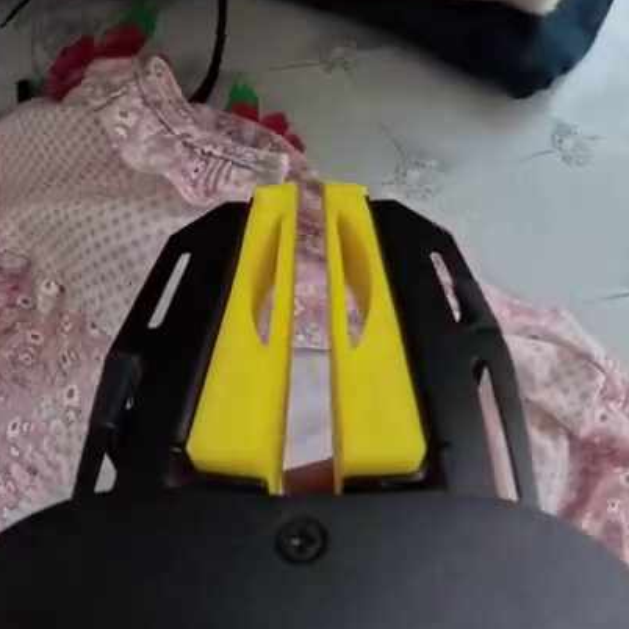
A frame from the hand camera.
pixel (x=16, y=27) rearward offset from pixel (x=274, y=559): 27.7 cm
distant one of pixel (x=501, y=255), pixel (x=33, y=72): pixel (x=33, y=72)
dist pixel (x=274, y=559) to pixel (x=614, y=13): 44.0 cm
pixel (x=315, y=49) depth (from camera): 29.3 cm
